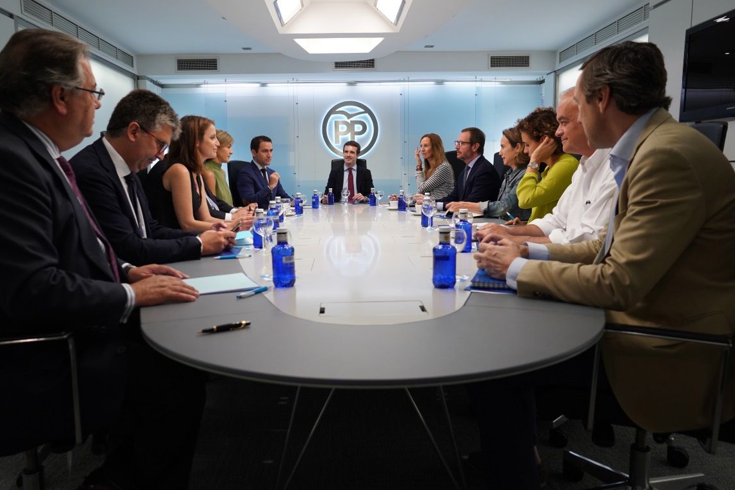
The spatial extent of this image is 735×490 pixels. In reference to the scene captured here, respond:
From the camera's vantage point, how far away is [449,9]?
5161 mm

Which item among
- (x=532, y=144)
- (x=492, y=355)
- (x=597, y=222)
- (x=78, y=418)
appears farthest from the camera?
(x=532, y=144)

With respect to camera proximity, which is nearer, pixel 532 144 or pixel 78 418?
pixel 78 418

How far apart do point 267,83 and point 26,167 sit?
8572 millimetres

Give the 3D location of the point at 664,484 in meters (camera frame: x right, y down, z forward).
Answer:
(0.96, 0.77, 1.74)

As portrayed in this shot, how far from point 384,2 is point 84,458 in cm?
514

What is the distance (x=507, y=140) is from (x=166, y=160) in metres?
2.50

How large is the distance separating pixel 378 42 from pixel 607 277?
5496 millimetres

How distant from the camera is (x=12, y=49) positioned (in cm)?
143

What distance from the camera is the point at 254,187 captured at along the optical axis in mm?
5750

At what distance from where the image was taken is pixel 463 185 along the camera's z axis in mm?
5087

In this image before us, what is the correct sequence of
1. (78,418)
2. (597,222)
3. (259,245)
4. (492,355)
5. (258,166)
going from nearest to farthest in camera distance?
(492,355) → (78,418) → (597,222) → (259,245) → (258,166)

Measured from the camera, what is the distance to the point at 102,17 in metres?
6.57

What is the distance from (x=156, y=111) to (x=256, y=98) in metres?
7.48

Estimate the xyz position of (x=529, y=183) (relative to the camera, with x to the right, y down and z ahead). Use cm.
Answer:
(100, -38, 330)

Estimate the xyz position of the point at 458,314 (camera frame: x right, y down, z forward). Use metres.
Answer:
(0.23, 0.18, 1.38)

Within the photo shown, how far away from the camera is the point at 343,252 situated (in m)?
2.37

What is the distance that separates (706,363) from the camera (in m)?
1.35

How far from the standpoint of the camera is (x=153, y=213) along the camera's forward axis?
3.24m

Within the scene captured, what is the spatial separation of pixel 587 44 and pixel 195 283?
7.80m

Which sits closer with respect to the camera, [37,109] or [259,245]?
[37,109]

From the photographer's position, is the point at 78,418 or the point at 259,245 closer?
the point at 78,418

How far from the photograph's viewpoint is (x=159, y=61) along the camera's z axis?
8.62 m
